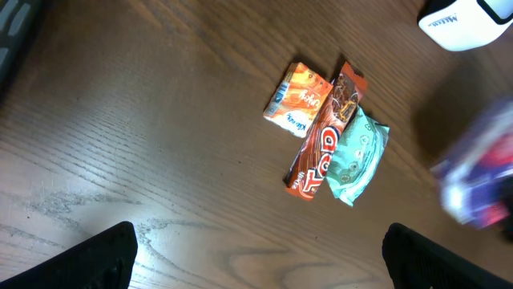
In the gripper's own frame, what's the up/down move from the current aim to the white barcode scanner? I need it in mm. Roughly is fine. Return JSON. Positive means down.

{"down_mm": -67}

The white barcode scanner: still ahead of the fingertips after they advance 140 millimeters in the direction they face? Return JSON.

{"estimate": true}

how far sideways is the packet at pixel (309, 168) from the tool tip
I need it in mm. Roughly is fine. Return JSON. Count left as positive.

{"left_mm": -65}

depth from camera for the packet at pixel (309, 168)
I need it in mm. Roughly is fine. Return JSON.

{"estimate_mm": 333}

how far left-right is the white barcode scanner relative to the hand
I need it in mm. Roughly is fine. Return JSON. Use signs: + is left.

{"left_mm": -248}

